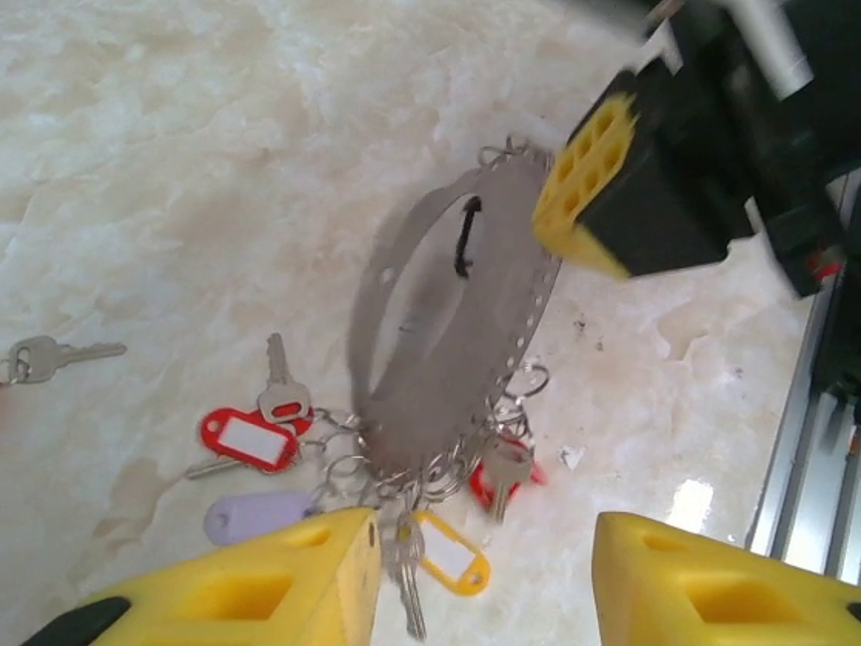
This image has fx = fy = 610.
Suppose the red-tagged key at column 237, row 435 is centered in the frame; which way should the camera turn to center the yellow tag at column 453, row 560 instead, right or left? Answer: Right
If the image were wrongly displayed as its mirror image, which way would one look from the red-tagged key at column 237, row 435 to find the yellow tag at column 453, row 560, left or right? Answer: Left
